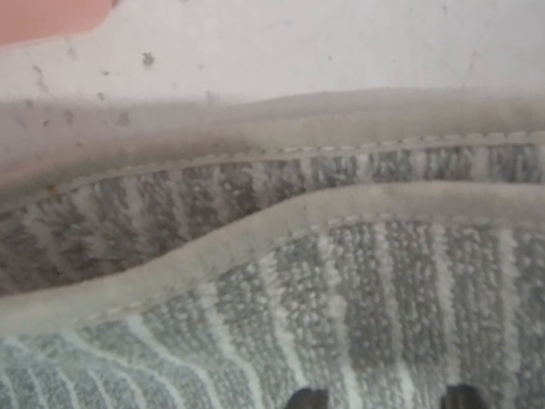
1. What distance separates point [537, 215] from the dishcloth near [538, 301] (m)?
0.017 meters
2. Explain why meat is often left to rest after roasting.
Resting lets the juices settle so that less is lost when the meat is cut.
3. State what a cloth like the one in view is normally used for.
It is normally used for wiping or drying surfaces and dishes.
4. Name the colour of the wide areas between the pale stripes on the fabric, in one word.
Grey
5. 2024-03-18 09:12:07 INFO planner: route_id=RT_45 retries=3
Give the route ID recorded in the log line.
The route ID is RT_45.
6. Between point [90, 215] and point [511, 287], how far is it (m)?
0.104 meters
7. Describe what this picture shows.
A close view of striped, textured fabric with pale stitched edging lies on a whitish, speckled surface, with part of a pinkish object in the top left corner.
